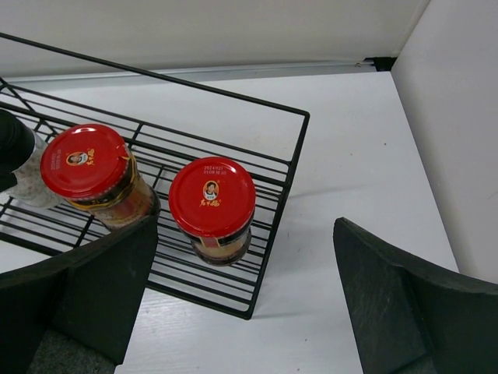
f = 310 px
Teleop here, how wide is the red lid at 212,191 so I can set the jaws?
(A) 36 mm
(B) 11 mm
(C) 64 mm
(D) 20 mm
C

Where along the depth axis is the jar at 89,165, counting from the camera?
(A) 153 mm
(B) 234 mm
B

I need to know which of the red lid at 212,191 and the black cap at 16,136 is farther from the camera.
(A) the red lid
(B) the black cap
B

